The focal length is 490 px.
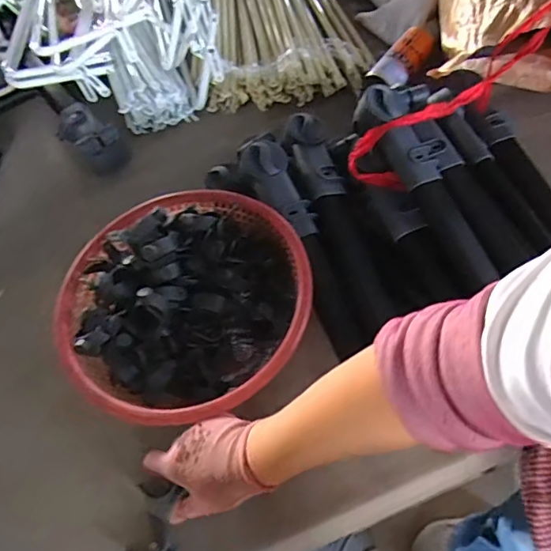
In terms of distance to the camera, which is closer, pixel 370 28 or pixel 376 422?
pixel 376 422

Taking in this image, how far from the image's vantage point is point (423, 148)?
0.65 m

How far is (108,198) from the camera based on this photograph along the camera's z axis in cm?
84.1

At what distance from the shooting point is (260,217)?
679 mm

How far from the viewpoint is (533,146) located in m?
0.75

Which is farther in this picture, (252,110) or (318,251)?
(252,110)

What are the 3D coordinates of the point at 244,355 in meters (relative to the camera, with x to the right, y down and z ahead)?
(-0.037, 0.100, 0.655)

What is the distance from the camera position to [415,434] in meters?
0.37

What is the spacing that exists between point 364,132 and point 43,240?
526 mm

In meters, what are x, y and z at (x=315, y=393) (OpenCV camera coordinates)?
(0.036, 0.099, 0.432)

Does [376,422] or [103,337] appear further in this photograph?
[103,337]

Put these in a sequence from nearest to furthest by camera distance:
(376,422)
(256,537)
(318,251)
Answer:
(376,422) → (256,537) → (318,251)

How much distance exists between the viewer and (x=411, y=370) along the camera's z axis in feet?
1.11

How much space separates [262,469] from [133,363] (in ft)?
0.77

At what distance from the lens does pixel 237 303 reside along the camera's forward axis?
65.6 centimetres

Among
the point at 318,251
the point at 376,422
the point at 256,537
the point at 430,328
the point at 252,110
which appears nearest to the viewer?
the point at 430,328

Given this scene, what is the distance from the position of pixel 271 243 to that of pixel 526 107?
50.3 centimetres

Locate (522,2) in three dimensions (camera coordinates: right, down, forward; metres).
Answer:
(0.379, -0.419, 0.676)

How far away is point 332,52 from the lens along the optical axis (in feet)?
2.87

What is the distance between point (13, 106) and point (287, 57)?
53.2cm

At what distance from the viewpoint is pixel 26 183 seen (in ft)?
2.80

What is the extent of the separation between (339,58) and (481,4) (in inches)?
10.49

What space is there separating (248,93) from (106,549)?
700 mm
